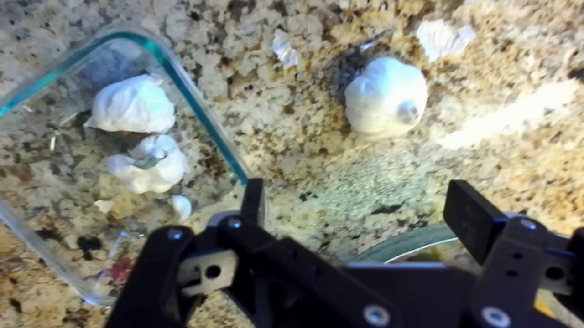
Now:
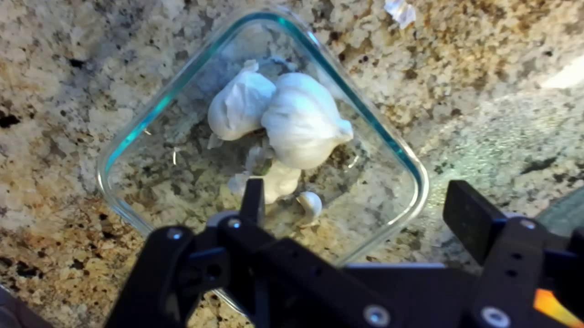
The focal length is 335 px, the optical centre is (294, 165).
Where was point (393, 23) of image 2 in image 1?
[278, 61]
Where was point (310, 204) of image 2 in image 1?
[177, 207]
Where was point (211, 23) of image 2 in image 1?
[110, 21]
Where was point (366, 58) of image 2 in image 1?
[251, 87]
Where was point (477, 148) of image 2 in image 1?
[338, 185]
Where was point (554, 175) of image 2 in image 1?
[397, 219]
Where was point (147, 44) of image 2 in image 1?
[42, 26]
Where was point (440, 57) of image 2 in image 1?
[315, 101]
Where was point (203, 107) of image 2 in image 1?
[91, 97]
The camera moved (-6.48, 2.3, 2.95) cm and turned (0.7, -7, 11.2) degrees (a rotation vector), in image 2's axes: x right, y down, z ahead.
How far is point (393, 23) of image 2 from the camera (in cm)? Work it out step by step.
Match in image 1: (278, 61)
Lens distortion: small
With the camera's turn undone = (278, 61) rotated by (-0.7, 7, -11.2) degrees = (299, 67)
Disparity in x = 299 − 393 = -94 px
Pixels from centre = 299 − 294 = 5 px
Depth = (focal length × move right − pixels from centre × move ahead) / disparity = (335 × (-6.48) − 5 × 2.95) / (-94) = (-2170.8 − 14.75) / (-94) = -2185.55 / (-94) = 23.3 cm
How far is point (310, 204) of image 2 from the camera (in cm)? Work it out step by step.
Match in image 1: (177, 207)
Lens distortion: small
With the camera's turn undone = (177, 207) rotated by (-0.7, 7, -11.2) degrees = (231, 227)
Disparity in x = 231 − 310 = -79 px
Pixels from centre = 231 − 294 = -63 px
Depth = (focal length × move right − pixels from centre × move ahead) / disparity = (335 × (-6.48) − (-63) × 2.95) / (-79) = (-2170.8 − (-185.85)) / (-79) = -1984.95 / (-79) = 25.1 cm
